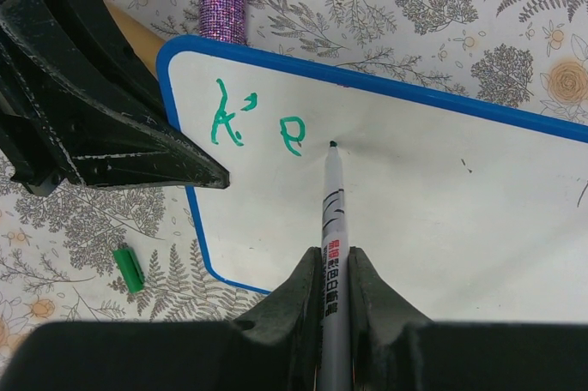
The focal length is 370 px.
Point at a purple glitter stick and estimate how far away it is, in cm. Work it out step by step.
Location: (221, 25)
Edge pixels: (199, 21), (244, 22)
Apparent size = √((244 − 199)² + (22 − 21)²) = 45 px
Physical size ≈ 3.5 cm
Distance = focal length × physical size / apparent size = 370 × 3.5 / 45 = 28.8 cm
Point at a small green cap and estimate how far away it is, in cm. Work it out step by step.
Location: (125, 256)
Edge pixels: (121, 248), (139, 290)
Apparent size = √((139 − 121)² + (290 − 248)²) = 46 px
Physical size ≈ 4.0 cm
Distance = focal length × physical size / apparent size = 370 × 4.0 / 46 = 32.2 cm
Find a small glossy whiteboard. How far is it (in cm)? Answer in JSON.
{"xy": [519, 223], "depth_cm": 19.9}
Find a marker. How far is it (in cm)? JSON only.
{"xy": [332, 385], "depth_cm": 9.0}
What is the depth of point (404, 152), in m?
0.181
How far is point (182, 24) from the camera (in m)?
0.328
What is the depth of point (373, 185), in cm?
20.1
